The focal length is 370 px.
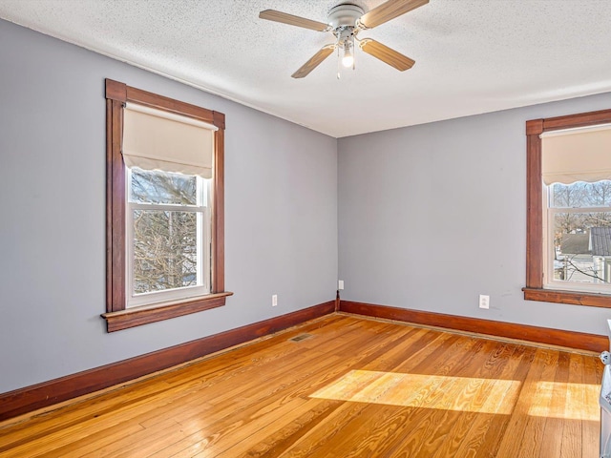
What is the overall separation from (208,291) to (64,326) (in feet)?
3.95

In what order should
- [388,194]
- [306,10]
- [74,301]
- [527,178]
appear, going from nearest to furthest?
1. [306,10]
2. [74,301]
3. [527,178]
4. [388,194]

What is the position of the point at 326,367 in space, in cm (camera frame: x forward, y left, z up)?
(311, -17, -117)

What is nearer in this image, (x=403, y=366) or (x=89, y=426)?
(x=89, y=426)

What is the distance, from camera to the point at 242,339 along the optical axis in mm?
3666

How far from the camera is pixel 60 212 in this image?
8.07 ft

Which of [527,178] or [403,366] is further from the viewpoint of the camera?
[527,178]

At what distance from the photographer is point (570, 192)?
360cm

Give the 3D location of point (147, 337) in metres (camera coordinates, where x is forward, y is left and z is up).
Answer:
(2.91, 1.24, -0.85)

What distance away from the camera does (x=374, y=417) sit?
2316 mm

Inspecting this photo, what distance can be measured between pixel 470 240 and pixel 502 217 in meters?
0.41

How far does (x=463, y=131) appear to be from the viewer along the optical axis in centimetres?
413

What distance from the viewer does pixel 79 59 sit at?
8.38 ft

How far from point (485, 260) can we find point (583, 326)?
3.37 ft

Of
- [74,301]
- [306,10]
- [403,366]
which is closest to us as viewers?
[306,10]

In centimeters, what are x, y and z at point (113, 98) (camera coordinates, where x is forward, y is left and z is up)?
(271, 140, 95)

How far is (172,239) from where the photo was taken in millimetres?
3197

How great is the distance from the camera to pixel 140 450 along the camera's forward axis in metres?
1.97

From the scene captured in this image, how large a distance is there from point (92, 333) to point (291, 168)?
2.64m

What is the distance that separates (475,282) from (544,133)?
166 cm

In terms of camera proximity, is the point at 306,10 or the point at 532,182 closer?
the point at 306,10

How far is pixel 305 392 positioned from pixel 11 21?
9.94 feet

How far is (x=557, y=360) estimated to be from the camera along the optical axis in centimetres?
326
